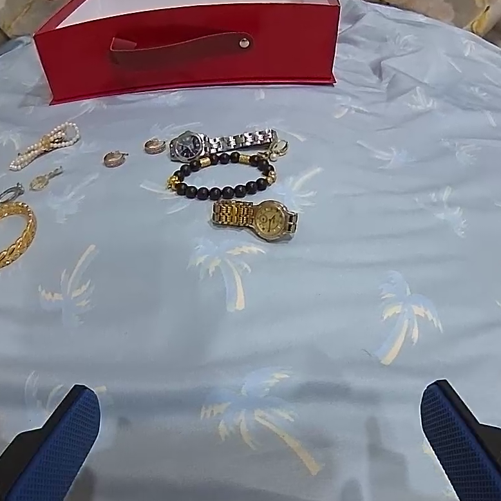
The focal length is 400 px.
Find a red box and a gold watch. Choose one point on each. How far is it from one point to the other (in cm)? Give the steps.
Red box: pixel (210, 24), depth ~ 33.3 cm
Gold watch: pixel (267, 219), depth ~ 23.0 cm
Gap in the image plane ~ 22.1 cm
Depth gap = 33.3 - 23.0 = 10.3 cm
Distance = sqrt(gap in the image plane**2 + depth gap**2) = sqrt(22.1**2 + 10.3**2) = 24.4 cm
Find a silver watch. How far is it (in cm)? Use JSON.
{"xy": [189, 146], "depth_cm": 28.7}
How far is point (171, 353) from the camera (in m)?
0.18
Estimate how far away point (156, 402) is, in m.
0.16
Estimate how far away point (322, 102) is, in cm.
36.7
